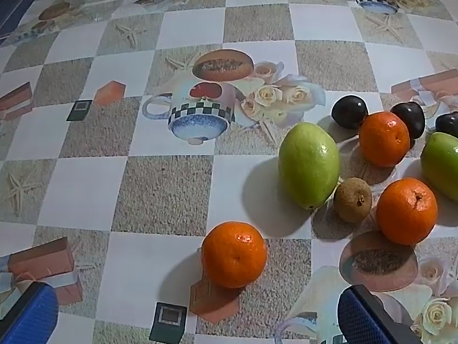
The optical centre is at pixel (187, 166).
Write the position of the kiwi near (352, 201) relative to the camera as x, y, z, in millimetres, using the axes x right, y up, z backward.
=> 90, -9, -178
